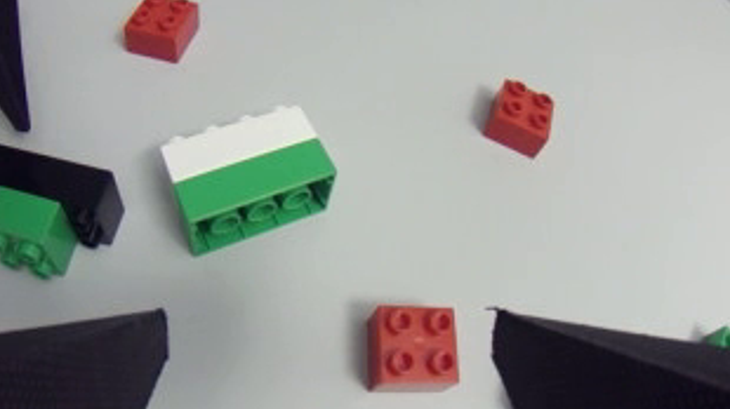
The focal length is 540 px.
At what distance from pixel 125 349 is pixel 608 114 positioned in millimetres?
320

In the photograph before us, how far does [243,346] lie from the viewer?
0.669 feet

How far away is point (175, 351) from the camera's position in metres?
0.20

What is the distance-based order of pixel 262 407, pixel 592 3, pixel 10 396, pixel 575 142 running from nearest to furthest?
pixel 10 396 → pixel 262 407 → pixel 575 142 → pixel 592 3

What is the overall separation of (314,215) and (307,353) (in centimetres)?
6.4

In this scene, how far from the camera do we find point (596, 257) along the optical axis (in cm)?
26.2

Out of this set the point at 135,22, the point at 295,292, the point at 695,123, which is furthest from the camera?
the point at 695,123

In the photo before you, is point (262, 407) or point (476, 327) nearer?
point (262, 407)

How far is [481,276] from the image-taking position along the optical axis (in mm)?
243

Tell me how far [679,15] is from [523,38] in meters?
0.22

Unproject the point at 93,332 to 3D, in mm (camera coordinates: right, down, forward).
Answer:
(-45, 22, 79)

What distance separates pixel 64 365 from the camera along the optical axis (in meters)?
0.07

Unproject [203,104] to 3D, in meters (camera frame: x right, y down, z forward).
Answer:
(-0.081, -0.050, 0.258)

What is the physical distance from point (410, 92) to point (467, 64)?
49 millimetres

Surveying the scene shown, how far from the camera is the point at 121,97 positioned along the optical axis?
0.25 meters

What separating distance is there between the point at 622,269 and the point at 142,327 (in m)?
0.24

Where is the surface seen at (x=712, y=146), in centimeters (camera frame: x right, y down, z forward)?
(25.8, -4.0, 33.5)

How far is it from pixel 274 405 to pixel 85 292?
0.09 m

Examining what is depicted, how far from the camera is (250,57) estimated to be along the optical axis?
0.28 meters

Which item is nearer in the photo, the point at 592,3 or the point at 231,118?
the point at 231,118

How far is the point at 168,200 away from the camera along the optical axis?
0.23m

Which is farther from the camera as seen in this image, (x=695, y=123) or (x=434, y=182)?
(x=695, y=123)

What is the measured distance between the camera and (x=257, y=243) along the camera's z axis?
22.8 centimetres
